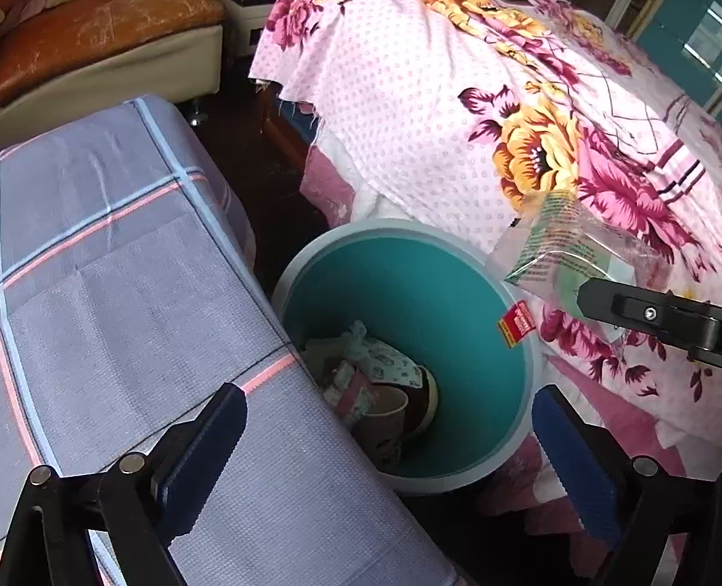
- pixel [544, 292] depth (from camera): 7 inches
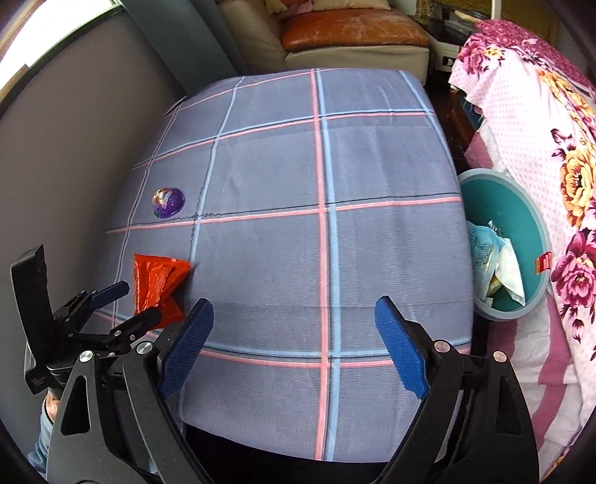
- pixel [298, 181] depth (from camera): 11 inches
